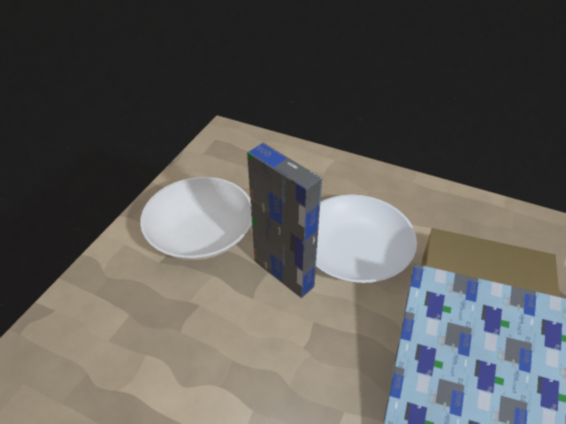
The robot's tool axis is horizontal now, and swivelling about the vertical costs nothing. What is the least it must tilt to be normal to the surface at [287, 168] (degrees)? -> about 90°
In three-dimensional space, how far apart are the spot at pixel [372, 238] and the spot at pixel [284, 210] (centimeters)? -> about 17.6cm
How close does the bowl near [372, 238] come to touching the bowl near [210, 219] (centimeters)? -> about 5.7cm
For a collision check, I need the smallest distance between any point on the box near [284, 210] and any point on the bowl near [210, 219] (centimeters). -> about 1.6cm
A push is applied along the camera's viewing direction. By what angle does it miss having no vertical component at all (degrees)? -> about 46°
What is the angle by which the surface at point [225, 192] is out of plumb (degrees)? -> about 35°
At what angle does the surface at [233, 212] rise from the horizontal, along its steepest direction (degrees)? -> about 38°
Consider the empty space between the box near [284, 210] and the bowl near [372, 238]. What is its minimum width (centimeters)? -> about 0.8cm
